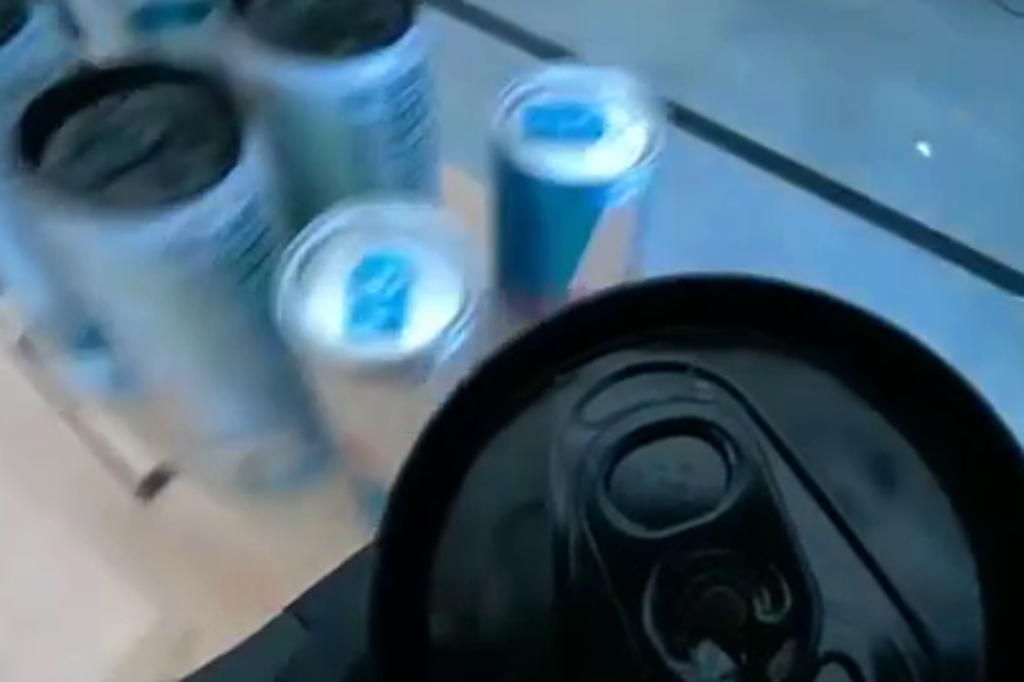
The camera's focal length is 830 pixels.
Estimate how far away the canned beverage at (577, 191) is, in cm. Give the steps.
Real size ≈ 4.7 cm
Endpoints: (495, 191), (645, 191)
Size in the image = 645 - 495 = 150 px
Distance = focal length * real size / size in the image = 830 * 4.7 / 150 = 26.0 cm
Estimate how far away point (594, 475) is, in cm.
8.0
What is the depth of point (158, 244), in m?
0.195
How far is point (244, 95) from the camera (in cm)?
23.0
